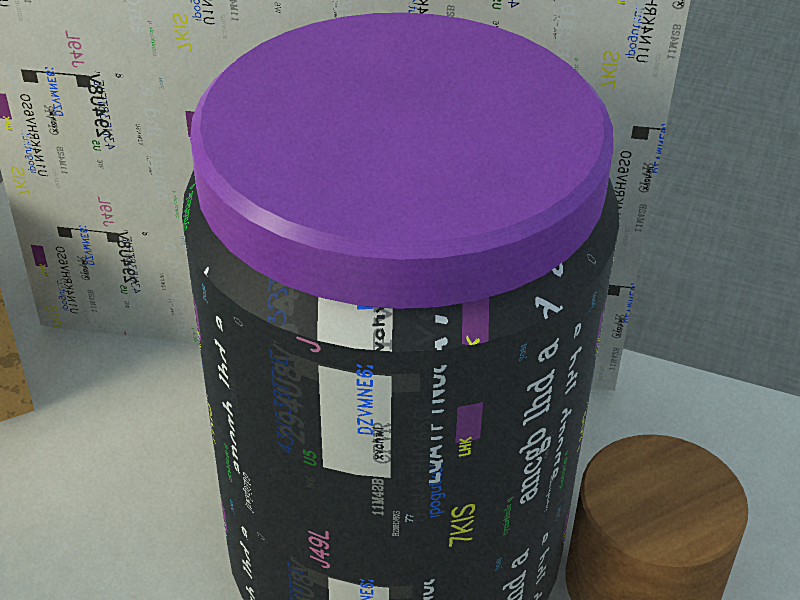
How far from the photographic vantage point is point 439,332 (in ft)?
0.687

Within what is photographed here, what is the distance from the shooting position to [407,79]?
236 millimetres

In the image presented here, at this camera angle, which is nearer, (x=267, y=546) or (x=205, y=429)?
(x=267, y=546)

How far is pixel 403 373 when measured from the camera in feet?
0.698

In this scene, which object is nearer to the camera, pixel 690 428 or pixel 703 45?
pixel 690 428

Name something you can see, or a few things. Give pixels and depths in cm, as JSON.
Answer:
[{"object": "cylinder", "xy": [655, 523], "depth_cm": 27.9}]

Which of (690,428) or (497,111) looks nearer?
(497,111)

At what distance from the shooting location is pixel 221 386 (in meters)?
0.242

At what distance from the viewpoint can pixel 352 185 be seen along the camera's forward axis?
0.211 metres

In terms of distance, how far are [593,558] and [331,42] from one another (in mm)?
133

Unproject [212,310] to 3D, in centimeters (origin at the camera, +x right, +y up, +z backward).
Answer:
(-3.5, -0.2, -22.8)

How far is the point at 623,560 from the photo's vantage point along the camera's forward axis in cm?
27.6

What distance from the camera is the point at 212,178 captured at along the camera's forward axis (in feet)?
0.700

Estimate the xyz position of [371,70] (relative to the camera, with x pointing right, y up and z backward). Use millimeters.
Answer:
(-6, 45, -238)

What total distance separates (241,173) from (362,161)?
0.021 m

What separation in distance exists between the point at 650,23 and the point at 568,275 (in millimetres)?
86

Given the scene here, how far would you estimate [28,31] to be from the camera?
0.993 ft

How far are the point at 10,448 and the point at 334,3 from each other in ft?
0.508
